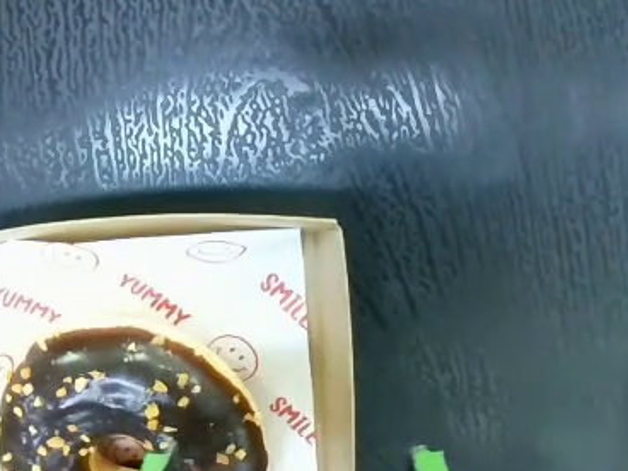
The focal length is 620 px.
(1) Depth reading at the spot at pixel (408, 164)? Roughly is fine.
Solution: 7 inches
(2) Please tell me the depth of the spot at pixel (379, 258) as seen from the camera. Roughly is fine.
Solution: 8 inches
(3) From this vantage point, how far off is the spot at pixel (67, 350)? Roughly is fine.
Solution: 7 inches
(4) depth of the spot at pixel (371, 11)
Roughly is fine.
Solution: 7 inches
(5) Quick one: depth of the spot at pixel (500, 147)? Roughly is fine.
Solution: 7 inches
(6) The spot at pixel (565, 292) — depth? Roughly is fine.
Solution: 8 inches
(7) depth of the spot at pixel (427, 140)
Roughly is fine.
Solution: 7 inches
